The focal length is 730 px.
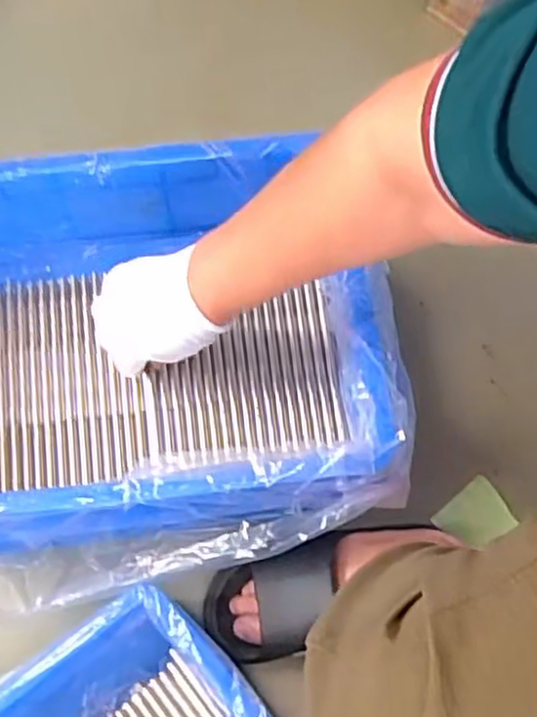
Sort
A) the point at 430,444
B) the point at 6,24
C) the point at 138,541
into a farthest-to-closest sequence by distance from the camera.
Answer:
1. the point at 6,24
2. the point at 430,444
3. the point at 138,541

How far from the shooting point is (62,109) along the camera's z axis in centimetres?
115.9

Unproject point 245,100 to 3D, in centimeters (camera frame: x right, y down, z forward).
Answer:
(-3.7, -40.7, 123.1)

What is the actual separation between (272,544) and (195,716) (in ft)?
0.59

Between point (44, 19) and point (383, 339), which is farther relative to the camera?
point (44, 19)

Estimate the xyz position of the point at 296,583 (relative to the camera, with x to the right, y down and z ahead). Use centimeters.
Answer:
(2.6, 20.6, 64.2)

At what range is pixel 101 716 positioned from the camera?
65.2 cm

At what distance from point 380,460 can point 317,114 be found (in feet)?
2.73

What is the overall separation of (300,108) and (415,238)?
0.90 metres

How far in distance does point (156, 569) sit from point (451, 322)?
1.332ft

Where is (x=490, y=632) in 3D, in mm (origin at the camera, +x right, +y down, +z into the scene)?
(92, 114, 290)

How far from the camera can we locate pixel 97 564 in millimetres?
623

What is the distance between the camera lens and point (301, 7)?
113.3 centimetres

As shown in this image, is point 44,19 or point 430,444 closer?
point 430,444

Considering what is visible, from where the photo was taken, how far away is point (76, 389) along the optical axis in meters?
0.65

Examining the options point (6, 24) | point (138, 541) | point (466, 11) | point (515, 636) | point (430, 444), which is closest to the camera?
point (515, 636)

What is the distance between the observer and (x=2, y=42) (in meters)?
1.05

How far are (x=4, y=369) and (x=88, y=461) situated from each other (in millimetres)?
109

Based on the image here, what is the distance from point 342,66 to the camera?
120.9 cm

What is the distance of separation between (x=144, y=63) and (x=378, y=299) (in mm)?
730

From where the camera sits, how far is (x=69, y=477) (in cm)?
61.9

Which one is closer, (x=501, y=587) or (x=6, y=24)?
(x=501, y=587)

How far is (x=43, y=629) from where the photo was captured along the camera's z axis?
667 millimetres
